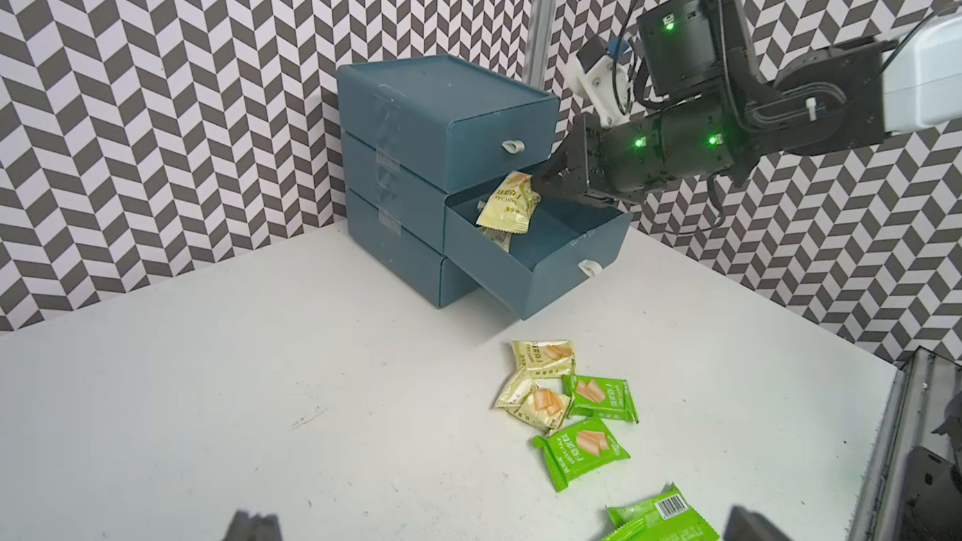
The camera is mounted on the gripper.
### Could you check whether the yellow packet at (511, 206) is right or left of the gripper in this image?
right

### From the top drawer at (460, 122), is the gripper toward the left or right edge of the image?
right

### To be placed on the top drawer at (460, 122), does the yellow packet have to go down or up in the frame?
up

